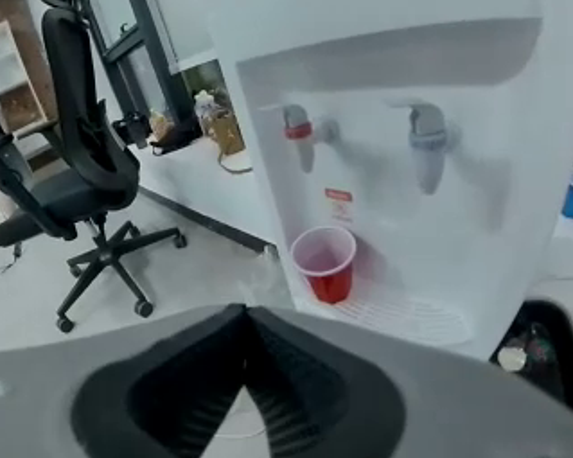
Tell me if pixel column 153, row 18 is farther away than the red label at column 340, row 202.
Yes
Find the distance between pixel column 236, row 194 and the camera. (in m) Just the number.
0.978
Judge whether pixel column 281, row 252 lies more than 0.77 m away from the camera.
No
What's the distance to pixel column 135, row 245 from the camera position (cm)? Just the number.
113.2
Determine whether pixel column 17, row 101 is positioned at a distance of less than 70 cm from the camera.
No
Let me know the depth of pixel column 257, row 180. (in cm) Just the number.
33.6
